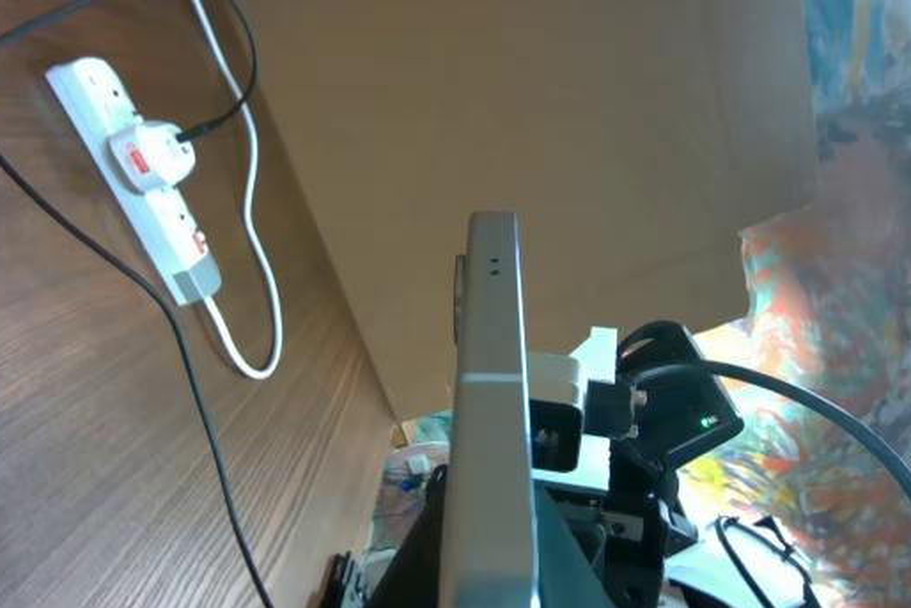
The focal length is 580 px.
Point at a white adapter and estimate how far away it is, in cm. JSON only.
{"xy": [84, 80], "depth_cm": 42.7}
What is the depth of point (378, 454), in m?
0.899
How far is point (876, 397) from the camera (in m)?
2.740
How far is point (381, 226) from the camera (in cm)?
91.4
